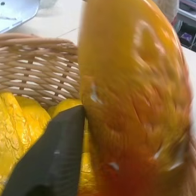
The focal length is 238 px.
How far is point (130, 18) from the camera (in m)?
0.082
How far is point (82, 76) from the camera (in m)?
0.091
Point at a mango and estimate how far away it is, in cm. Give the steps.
Position in the image: (134, 106)
Endpoints: (86, 114), (192, 95)
Apparent span = sqrt((192 - 86)^2 + (114 - 95)^2) = 108 px
True span ≈ 4.0 cm
Depth = focal length * true span / apparent span = 238 * 4.0 / 108 = 8.8 cm
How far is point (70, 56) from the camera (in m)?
0.234
